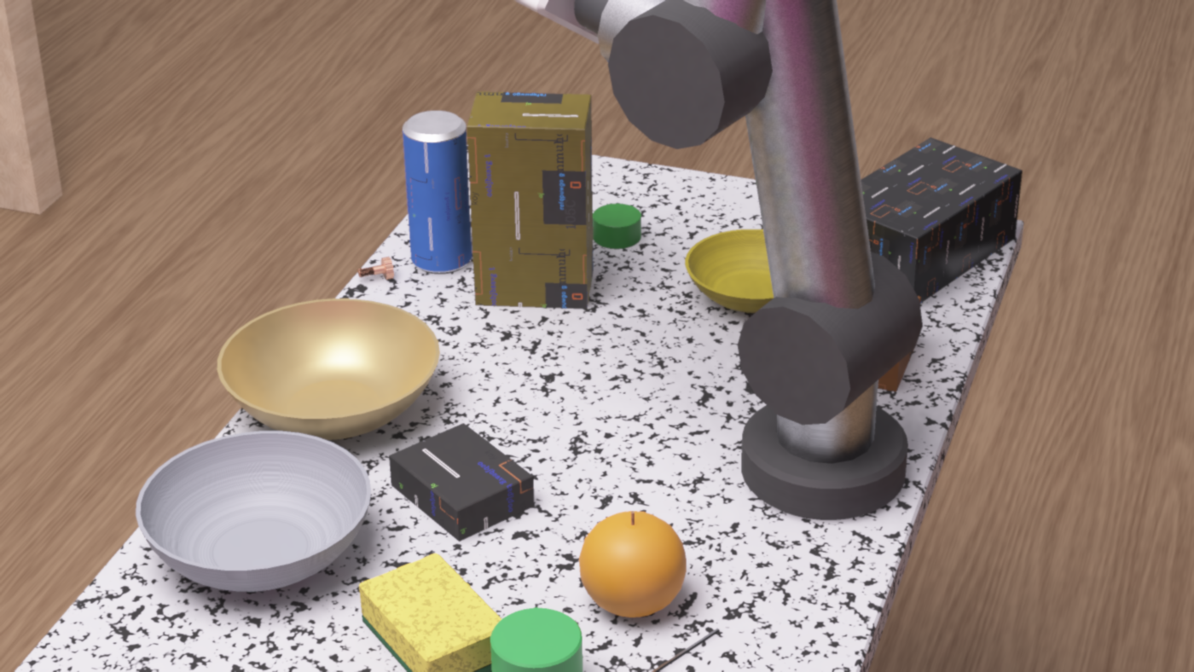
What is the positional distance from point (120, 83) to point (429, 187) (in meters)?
2.076

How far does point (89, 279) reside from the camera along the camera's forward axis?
125.19 inches

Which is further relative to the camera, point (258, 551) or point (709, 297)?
point (709, 297)

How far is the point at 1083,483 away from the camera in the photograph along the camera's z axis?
273.0cm

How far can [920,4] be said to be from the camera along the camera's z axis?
3.993 metres

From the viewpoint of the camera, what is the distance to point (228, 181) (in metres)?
3.434

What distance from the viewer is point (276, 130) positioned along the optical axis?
3.582 meters

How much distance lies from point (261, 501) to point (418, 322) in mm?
212

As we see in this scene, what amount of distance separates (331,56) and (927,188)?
2160 millimetres

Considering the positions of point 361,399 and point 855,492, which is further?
point 361,399

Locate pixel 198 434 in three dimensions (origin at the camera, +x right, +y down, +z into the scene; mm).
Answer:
(-524, 130, 2839)

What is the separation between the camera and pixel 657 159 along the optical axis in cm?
348.2

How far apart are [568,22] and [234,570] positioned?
1.441ft

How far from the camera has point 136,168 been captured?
3.474 meters

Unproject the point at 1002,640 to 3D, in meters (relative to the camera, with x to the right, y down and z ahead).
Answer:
(0.465, 0.349, 2.475)

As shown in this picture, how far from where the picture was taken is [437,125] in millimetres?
1800

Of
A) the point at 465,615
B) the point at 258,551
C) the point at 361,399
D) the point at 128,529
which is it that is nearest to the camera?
the point at 465,615
